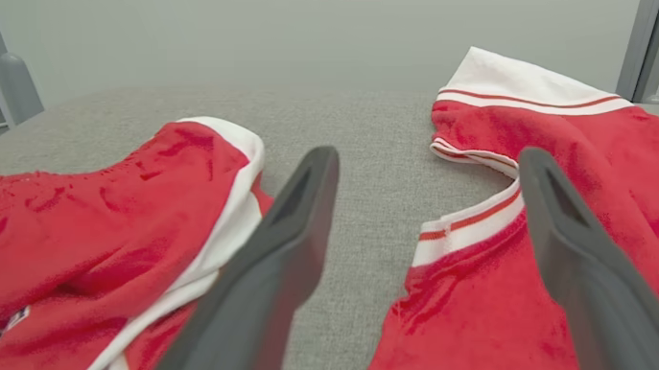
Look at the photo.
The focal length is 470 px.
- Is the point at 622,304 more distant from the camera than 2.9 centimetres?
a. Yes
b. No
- a. Yes
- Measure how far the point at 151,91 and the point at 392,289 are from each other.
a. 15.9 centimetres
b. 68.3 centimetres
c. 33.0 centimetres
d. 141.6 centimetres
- c. 33.0 centimetres
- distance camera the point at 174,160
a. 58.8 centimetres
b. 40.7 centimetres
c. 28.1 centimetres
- c. 28.1 centimetres
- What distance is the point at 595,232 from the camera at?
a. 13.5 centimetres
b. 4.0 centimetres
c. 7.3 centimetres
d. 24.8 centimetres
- c. 7.3 centimetres
